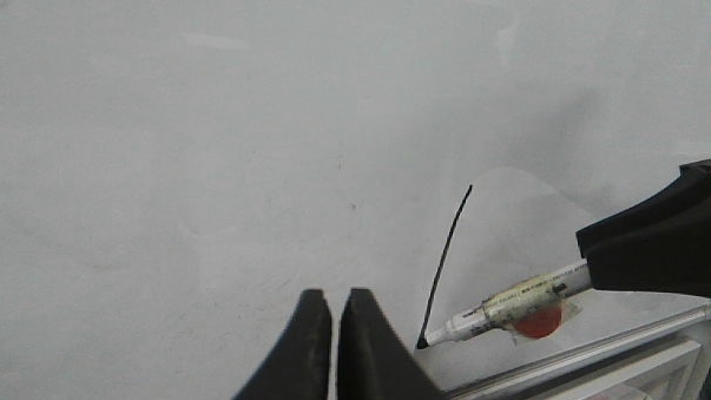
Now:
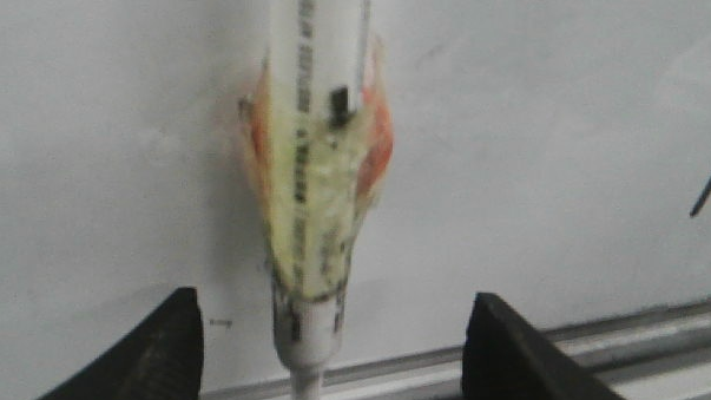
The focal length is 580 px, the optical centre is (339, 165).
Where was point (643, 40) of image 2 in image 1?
[378, 268]
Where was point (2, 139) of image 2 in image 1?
[90, 354]
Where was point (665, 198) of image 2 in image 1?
[404, 338]
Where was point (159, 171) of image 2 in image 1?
[157, 359]
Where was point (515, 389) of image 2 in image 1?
on the gripper
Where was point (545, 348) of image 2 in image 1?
on the gripper
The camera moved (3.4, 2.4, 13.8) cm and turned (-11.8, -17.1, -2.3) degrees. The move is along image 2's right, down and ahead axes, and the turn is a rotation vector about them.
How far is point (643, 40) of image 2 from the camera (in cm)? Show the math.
In image 1: (378, 268)
Lens distortion: small
Without the rotation = (378, 268) rotated by (11.8, 17.1, 2.3) degrees = (557, 155)
Shift in y = 155 − 40 = 115 px
Pixels from centre = 155 − 165 = -10 px
Depth = (focal length × move down − pixels from centre × move ahead) / shift = (580 × 2.4 − (-10) × 13.8) / 115 = (1392 − (-138)) / 115 = 1530 / 115 = 13.3 cm
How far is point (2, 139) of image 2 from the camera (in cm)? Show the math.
In image 1: (90, 354)
Lens distortion: small
Without the rotation = (90, 354) rotated by (11.8, 17.1, 2.3) degrees = (279, 213)
Shift in x = 279 − 2 = 277 px
Pixels from centre = 279 − 339 = -60 px
Depth = (focal length × move right − pixels from centre × move ahead) / shift = (580 × 3.4 − (-60) × 13.8) / 277 = (1972 − (-828)) / 277 = 2800 / 277 = 10.1 cm
